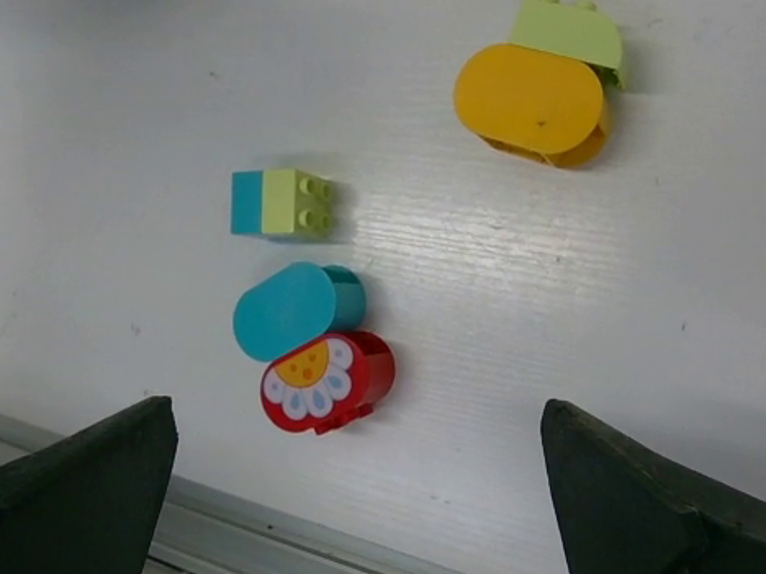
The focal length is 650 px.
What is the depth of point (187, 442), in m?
0.385
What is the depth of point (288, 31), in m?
0.345
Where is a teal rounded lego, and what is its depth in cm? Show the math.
Pixel: (306, 300)
Edges: (234, 330), (360, 282)
Size in the image = sqrt((360 - 234)^2 + (330 - 282)^2) = 135 px
Real size: about 6.8 cm
Distance from the camera = focal length * real size / size in the image = 650 * 6.8 / 135 = 32.7 cm
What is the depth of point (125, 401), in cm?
40.6
